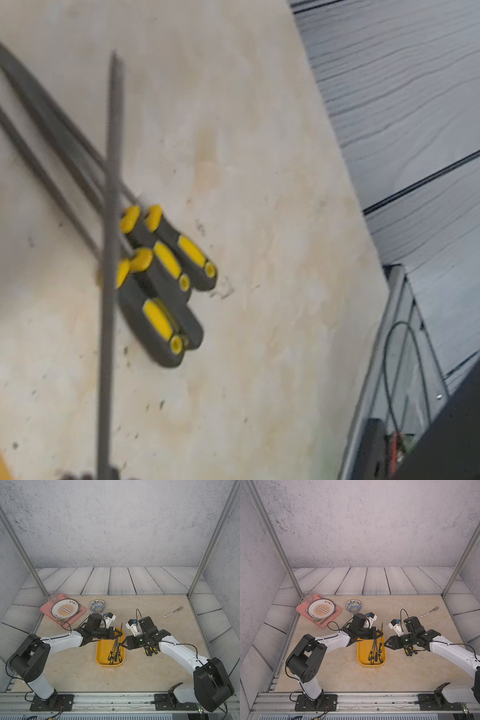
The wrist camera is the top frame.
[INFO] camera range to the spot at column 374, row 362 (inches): 23.7
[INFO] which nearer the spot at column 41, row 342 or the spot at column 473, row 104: spot at column 41, row 342
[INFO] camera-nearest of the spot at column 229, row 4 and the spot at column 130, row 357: spot at column 130, row 357
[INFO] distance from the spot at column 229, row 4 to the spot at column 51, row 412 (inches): 13.4
